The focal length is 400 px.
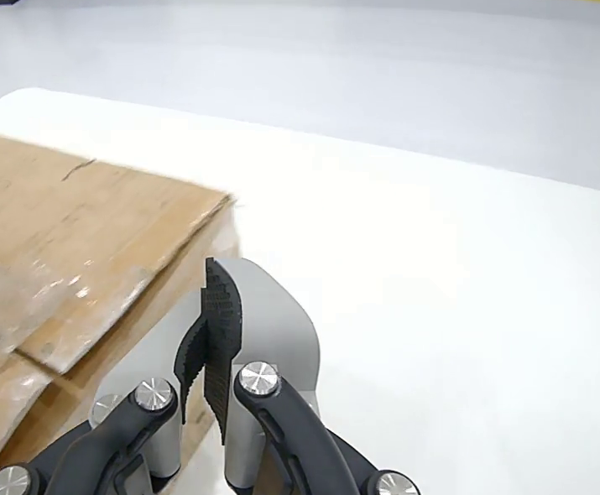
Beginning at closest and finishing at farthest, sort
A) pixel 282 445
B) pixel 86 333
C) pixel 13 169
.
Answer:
pixel 282 445 < pixel 86 333 < pixel 13 169

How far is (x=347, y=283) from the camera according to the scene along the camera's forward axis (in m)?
0.36

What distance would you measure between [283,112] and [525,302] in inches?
58.26

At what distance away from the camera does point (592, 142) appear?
1.48 m

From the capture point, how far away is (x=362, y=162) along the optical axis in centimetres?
48.2

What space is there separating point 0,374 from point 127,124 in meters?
0.50

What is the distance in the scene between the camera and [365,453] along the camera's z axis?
26.8 centimetres

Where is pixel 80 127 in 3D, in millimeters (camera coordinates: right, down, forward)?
(-334, -178, 564)

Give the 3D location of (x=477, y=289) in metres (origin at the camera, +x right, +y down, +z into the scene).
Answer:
(0.142, 0.038, 0.360)

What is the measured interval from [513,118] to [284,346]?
173.0cm

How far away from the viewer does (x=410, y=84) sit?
70.14 inches

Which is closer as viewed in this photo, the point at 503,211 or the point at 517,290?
the point at 517,290

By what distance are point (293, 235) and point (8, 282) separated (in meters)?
0.27

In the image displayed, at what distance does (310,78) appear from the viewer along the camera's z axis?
1.86 metres

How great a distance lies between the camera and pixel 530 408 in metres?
0.29

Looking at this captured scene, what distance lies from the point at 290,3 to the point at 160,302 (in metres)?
2.70

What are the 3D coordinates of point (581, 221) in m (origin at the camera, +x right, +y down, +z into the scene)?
(0.254, -0.021, 0.412)

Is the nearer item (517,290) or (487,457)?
(487,457)

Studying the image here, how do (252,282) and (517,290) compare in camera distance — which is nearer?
(252,282)

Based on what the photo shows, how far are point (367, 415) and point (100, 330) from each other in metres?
0.21

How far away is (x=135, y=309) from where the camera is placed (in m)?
0.16

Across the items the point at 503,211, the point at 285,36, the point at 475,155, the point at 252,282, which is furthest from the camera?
the point at 285,36

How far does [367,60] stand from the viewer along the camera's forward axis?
193.9cm
